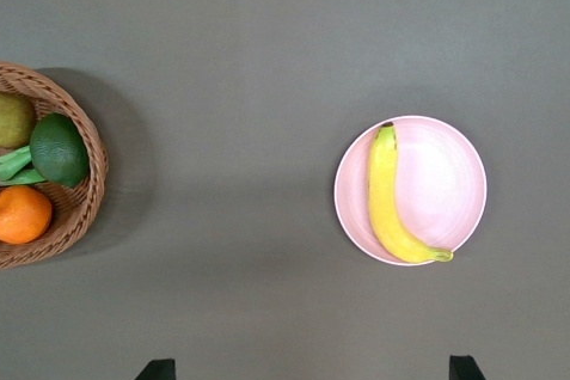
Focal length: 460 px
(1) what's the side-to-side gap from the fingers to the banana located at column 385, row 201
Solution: Right by 69mm.
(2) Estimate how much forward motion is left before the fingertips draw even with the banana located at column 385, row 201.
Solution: Approximately 431mm.
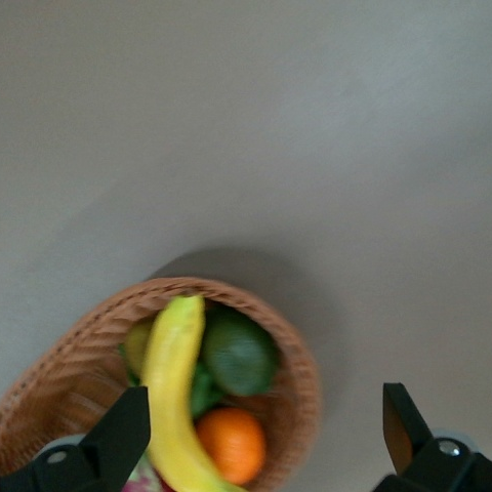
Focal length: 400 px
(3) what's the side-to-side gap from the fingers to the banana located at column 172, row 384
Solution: Left by 89mm.
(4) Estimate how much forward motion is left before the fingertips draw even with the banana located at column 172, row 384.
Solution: Approximately 164mm.
